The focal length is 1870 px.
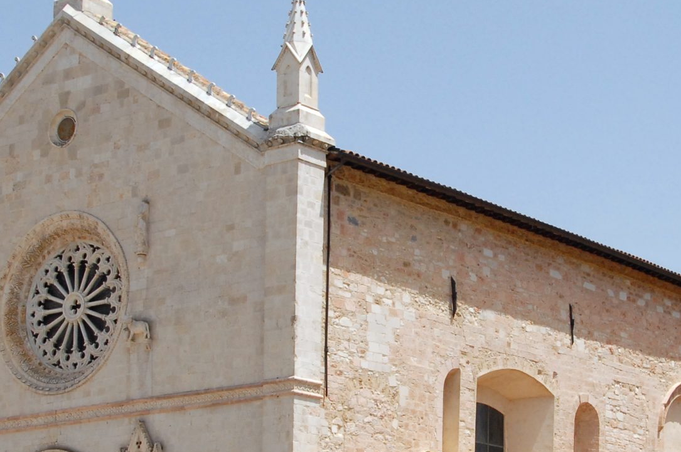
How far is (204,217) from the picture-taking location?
28.7 meters

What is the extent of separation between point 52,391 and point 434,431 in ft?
20.4

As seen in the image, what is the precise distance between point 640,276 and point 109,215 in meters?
10.0

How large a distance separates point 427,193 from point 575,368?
192 inches

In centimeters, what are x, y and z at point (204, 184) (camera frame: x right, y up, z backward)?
(-208, 63, -2879)

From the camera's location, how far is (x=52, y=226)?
30949mm

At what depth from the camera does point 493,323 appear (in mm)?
30372

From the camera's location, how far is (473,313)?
30002 millimetres

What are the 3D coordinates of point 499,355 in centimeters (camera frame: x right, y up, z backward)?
(259, -212, -3041)

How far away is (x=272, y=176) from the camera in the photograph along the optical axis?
91.1 ft

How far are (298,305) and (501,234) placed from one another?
5183mm

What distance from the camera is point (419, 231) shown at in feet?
96.2

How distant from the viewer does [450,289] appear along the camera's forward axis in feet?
97.3

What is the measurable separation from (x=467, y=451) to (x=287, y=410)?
4187 mm

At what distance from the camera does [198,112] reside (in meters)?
29.1

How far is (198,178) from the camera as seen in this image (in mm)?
28895

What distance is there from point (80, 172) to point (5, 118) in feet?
7.70

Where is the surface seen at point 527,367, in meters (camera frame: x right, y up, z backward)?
(3.10, -2.34, -30.94)
